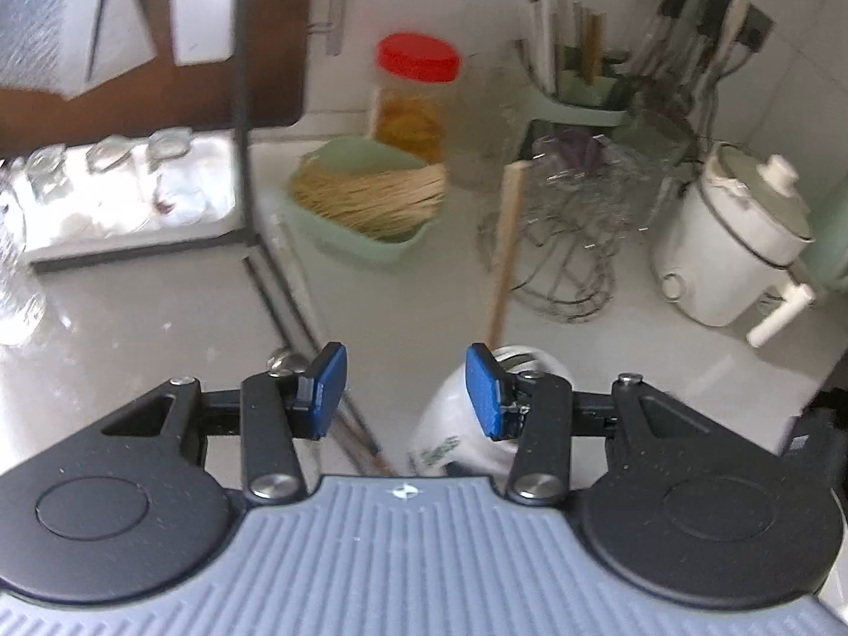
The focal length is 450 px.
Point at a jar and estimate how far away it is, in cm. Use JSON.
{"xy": [419, 67], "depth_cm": 43.7}
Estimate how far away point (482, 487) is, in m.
0.062
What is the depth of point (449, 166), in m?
0.555
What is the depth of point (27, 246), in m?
0.345
